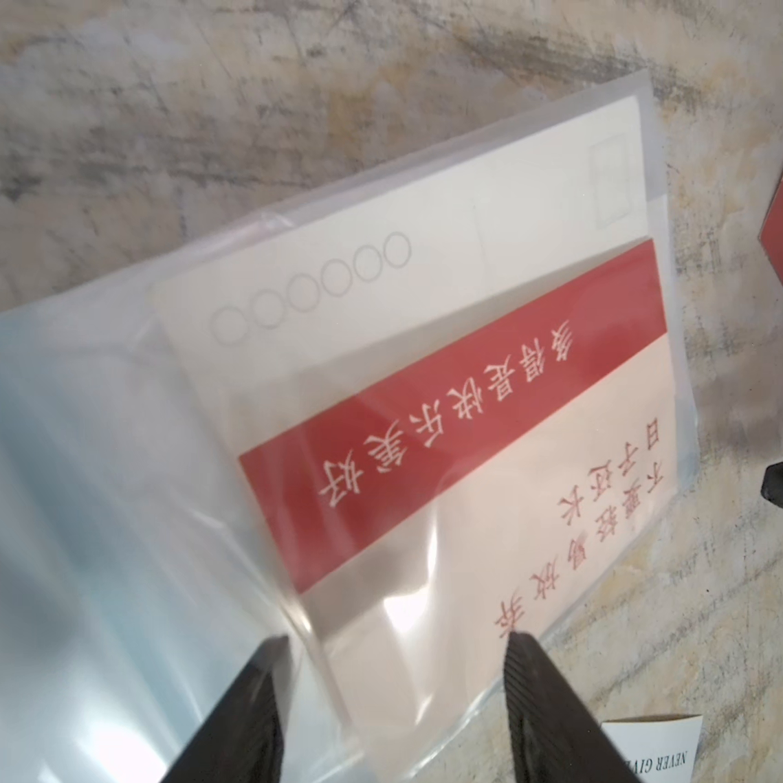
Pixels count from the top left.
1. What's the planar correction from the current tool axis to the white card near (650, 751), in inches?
5 inches to the right and 6 inches down.
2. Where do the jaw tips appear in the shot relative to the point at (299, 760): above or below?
Above.
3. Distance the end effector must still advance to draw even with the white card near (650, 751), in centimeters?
7 centimeters.
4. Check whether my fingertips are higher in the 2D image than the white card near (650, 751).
Yes.
